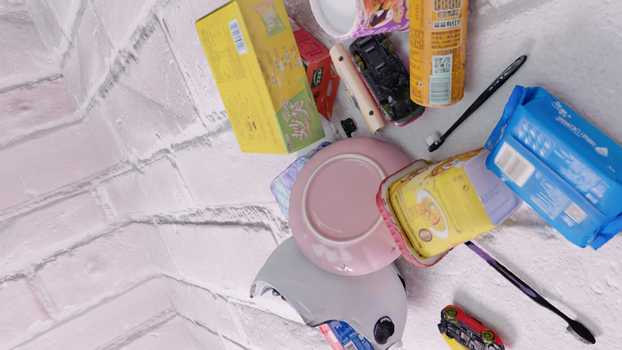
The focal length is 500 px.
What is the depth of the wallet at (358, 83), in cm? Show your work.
Edge pixels: (333, 45), (379, 130)
Physical size ≈ 12.5 cm
Size in the image = √((379 − 333)² + (130 − 45)²) = 97 px
Distance from the camera = focal length × physical size / size in the image = 500 × 12.5 / 97 = 64.4 cm
